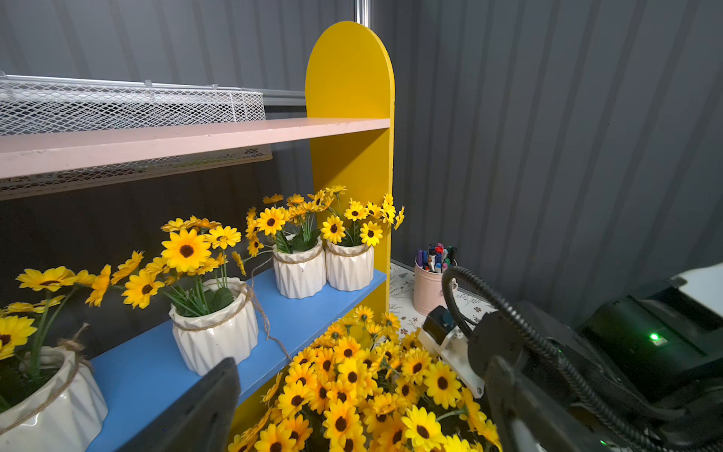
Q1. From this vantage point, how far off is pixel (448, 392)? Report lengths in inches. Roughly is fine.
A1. 10 inches

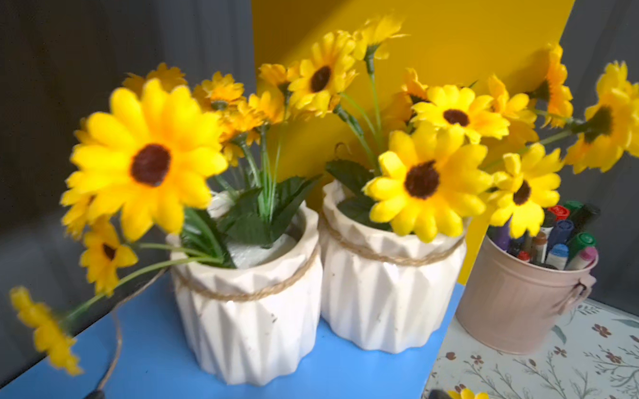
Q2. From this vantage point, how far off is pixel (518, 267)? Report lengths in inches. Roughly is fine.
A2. 14 inches

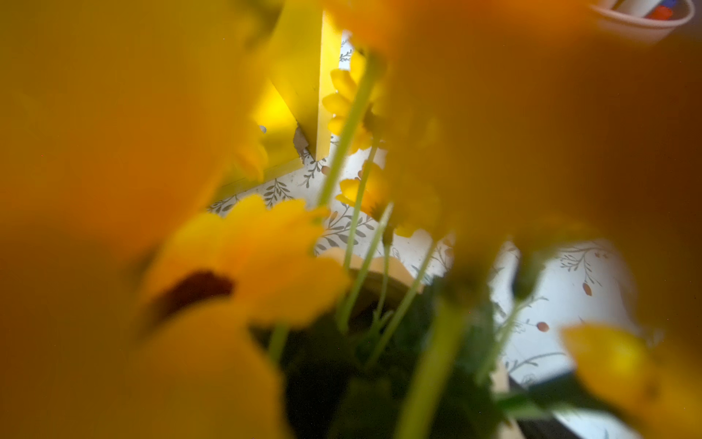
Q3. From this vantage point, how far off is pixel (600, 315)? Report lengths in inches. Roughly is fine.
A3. 7 inches

